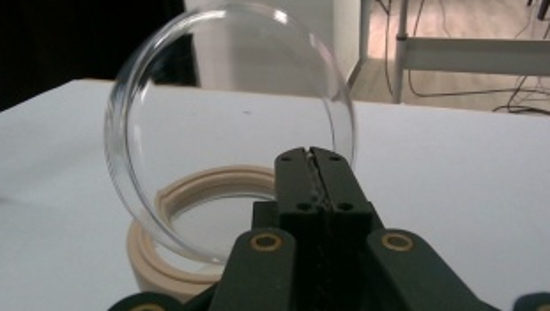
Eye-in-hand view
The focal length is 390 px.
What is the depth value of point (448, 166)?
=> Roughly 34.2 cm
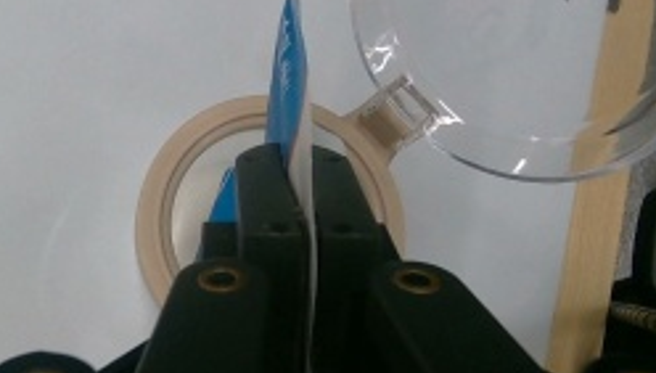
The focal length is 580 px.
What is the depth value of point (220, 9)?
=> Roughly 27.6 cm
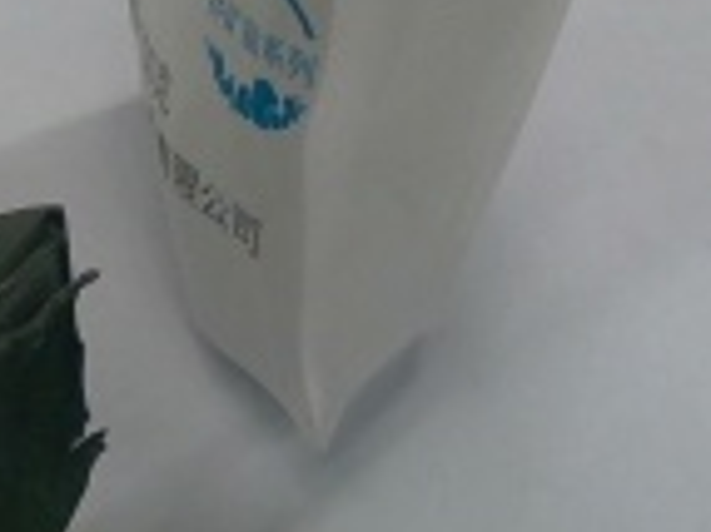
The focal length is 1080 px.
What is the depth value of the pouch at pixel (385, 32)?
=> Roughly 10.0 cm
